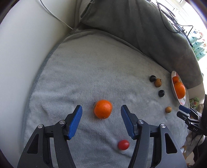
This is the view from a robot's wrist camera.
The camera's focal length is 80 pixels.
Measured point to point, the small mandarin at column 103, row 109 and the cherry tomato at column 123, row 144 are 8.9 cm apart.
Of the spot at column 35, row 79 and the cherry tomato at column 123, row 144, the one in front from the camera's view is the cherry tomato at column 123, row 144.
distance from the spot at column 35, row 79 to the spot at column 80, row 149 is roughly 18.8 cm
